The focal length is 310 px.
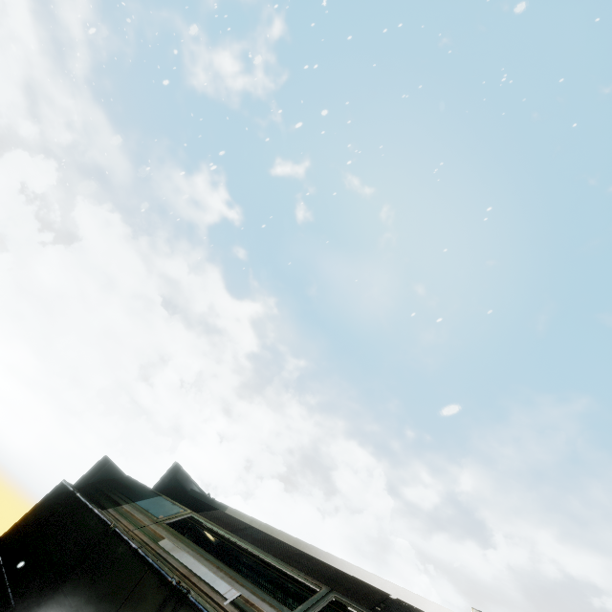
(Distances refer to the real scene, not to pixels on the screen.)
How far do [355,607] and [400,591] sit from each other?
2223 mm

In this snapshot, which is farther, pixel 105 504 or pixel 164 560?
pixel 105 504

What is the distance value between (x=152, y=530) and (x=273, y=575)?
4772 mm

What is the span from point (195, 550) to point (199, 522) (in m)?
1.96

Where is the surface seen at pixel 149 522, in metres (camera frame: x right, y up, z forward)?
(-3.00, -4.15, 5.87)

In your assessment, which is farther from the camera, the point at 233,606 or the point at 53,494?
the point at 53,494

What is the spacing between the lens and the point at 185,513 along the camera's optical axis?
628 cm

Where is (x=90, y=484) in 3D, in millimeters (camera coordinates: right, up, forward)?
(-5544, -4585, 7867)

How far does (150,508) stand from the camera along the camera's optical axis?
6.52m

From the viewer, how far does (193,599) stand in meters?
3.63

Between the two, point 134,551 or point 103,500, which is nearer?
point 134,551

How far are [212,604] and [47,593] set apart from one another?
123 inches

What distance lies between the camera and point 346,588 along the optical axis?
518 centimetres

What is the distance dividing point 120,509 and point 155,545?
198 cm

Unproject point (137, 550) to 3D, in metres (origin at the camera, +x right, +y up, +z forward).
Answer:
(-2.56, -3.71, 4.65)

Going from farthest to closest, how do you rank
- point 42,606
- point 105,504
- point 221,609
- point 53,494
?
point 53,494 → point 105,504 → point 42,606 → point 221,609

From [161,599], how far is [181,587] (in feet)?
0.93

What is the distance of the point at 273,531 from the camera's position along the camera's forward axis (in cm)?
736

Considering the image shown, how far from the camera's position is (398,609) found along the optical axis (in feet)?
15.6

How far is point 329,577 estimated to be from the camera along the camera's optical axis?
5496mm

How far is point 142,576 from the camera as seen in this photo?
166 inches

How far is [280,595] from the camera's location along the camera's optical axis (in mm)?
8227

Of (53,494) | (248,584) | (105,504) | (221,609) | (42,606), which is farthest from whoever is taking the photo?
(53,494)
